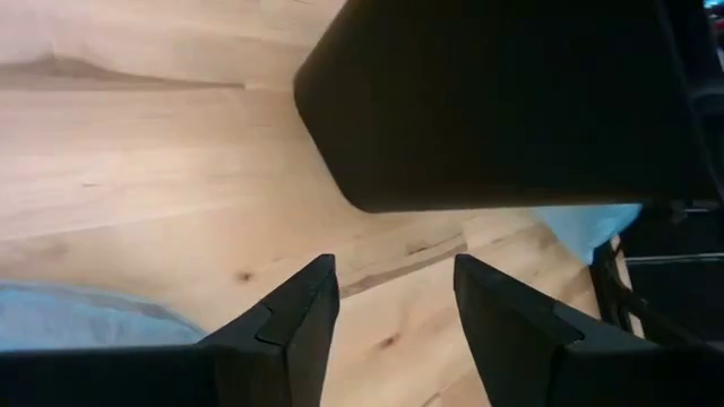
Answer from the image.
pixel (194,317) z distance from camera (centimeters): 22.9
depth reading for pixel (527,335) (centimeters): 6.6
d(pixel (520,122), pixel (527,335)) (centimeters): 13.4
distance between pixel (108,156) and pixel (194,317) (centimeters): 10.9
camera proximity pixel (363,143) vs pixel (520,122): pixel (520,122)
pixel (467,88) ↔ pixel (597,44) distance (centimeters): 5.9
pixel (597,44) range from camera (centimeters): 13.9
pixel (467,88) z-depth (centimeters): 18.4
